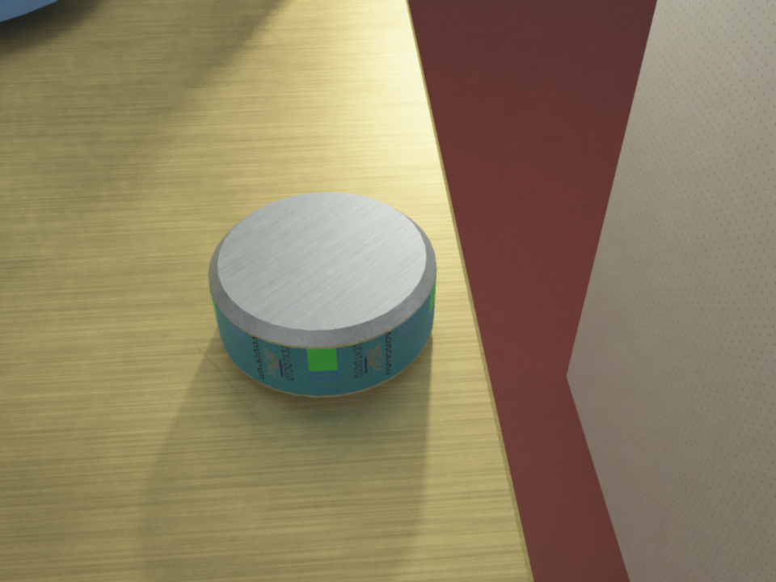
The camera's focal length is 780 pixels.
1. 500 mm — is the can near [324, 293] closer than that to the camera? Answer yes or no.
Yes.
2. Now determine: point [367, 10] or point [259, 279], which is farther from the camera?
Point [367, 10].
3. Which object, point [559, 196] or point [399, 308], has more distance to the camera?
Point [559, 196].
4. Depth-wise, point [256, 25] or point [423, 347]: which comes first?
Point [423, 347].
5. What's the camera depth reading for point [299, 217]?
~304 mm.
